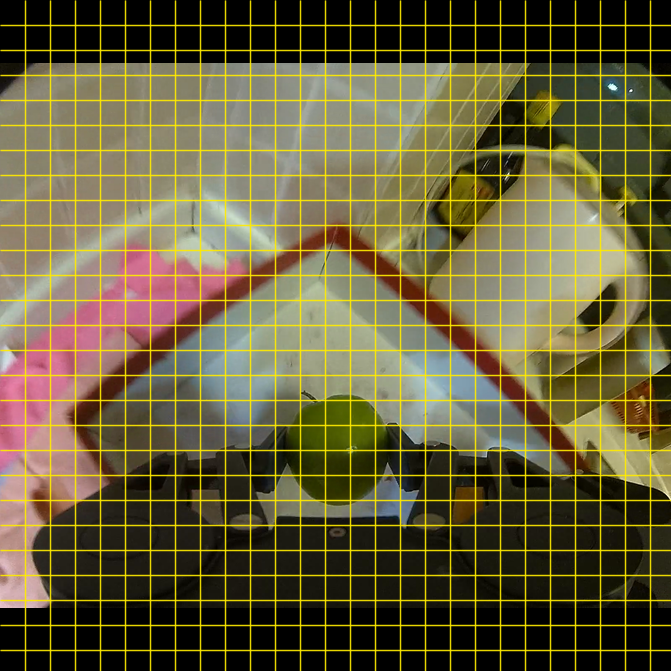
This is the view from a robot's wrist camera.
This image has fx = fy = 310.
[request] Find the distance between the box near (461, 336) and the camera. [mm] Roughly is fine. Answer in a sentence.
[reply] Its depth is about 213 mm.
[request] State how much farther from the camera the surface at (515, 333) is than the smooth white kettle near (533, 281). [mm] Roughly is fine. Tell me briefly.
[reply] 46 mm behind.
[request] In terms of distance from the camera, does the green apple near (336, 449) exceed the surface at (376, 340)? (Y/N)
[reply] N
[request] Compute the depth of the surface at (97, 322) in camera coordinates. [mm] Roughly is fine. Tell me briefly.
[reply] About 196 mm.
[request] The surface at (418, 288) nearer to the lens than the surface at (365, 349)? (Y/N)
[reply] Y
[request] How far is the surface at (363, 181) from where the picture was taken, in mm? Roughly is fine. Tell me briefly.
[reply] Somewhere near 195 mm.
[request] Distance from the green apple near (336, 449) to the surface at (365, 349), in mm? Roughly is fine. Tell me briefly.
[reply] Around 140 mm, point to point.
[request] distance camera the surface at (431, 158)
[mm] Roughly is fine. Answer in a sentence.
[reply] The depth is 220 mm.
